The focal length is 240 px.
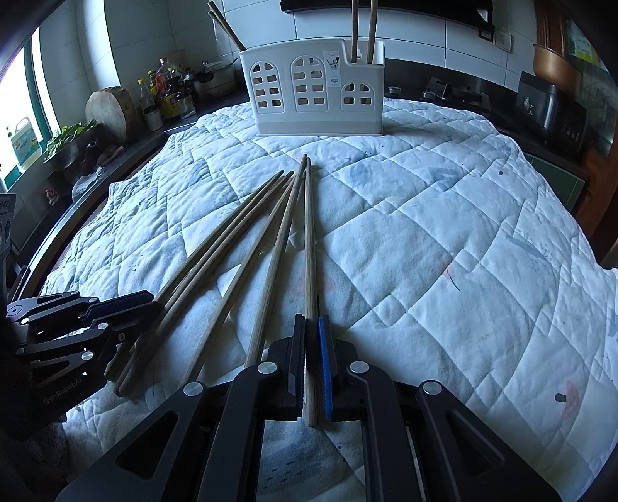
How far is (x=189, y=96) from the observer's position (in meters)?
0.650

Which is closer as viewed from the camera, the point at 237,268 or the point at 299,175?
the point at 237,268

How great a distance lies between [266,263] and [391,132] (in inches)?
10.99

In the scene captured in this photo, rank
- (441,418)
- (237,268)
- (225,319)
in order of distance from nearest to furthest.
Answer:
(441,418) → (225,319) → (237,268)

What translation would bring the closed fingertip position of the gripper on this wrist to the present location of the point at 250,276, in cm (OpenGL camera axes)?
(-3.9, 2.8, -2.4)

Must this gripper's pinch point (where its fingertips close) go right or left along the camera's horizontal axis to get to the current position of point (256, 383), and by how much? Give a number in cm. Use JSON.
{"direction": "left", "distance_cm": 1.8}

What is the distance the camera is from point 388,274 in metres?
0.145

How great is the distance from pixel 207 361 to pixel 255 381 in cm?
6.4

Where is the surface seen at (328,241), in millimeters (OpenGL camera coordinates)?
(14, 15, -168)

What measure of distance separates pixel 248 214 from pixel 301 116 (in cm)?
19.6

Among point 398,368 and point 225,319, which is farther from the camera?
point 225,319

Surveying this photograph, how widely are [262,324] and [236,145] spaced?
0.955 feet

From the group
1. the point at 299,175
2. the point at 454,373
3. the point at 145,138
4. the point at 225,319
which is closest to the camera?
the point at 454,373

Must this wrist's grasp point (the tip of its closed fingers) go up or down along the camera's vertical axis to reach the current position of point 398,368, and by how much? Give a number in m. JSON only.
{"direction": "down", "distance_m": 0.018}

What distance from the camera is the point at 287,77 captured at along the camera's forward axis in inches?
9.44

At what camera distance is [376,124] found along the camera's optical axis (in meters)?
0.277

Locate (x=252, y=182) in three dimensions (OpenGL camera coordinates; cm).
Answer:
(-5.7, 8.4, -23.2)

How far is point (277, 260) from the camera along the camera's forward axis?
15.6cm

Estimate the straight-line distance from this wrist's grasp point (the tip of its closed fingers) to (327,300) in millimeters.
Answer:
20

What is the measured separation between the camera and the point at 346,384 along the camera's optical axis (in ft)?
0.246

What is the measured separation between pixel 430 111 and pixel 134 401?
24.27 inches

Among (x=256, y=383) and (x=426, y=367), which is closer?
(x=256, y=383)

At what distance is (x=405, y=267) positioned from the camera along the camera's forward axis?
0.147 m

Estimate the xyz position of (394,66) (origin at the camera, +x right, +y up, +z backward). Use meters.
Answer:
(0.370, 0.838, -0.706)

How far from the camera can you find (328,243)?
0.546 feet

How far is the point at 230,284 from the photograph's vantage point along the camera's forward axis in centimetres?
15.2

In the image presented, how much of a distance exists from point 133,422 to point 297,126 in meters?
0.371
